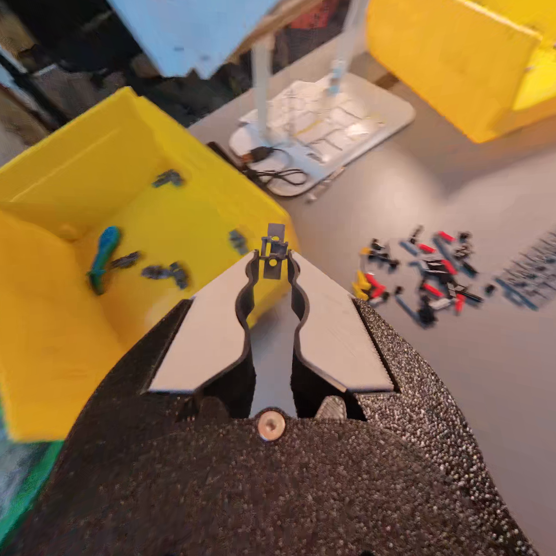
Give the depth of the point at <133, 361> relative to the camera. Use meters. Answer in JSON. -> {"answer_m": 0.070}
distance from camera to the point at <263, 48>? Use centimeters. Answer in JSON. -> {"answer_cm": 21.1}
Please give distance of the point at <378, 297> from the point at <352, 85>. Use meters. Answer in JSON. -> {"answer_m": 0.333}
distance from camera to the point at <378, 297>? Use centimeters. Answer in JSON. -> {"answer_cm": 22.6}
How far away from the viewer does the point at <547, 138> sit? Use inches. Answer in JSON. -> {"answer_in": 10.3}
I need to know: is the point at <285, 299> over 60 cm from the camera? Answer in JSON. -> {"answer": false}
